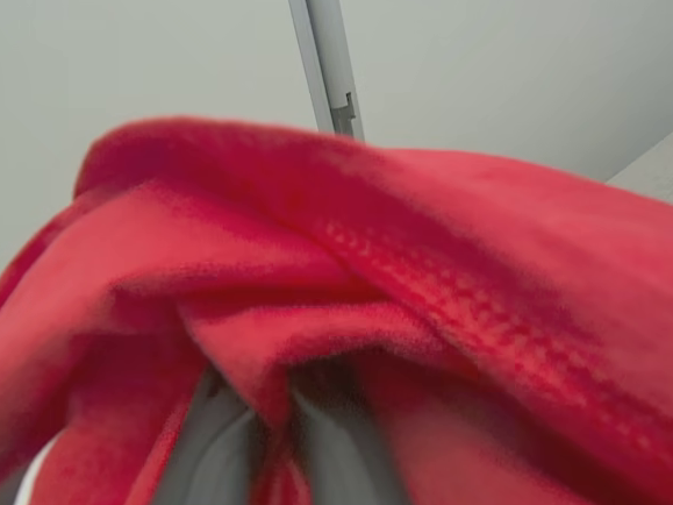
[INFO] the point at x=620, y=4 depth estimate (mm): 1156
[INFO] closer to camera (the point at x=73, y=120 vs the point at x=202, y=70): point at x=73, y=120
[INFO] depth at the point at x=267, y=69 (mm): 654
[INFO] camera depth of the point at x=377, y=31 (mm): 756
[INFO] the point at x=305, y=85 depth (mm): 696
[INFO] depth of the point at x=34, y=92 (mm): 490
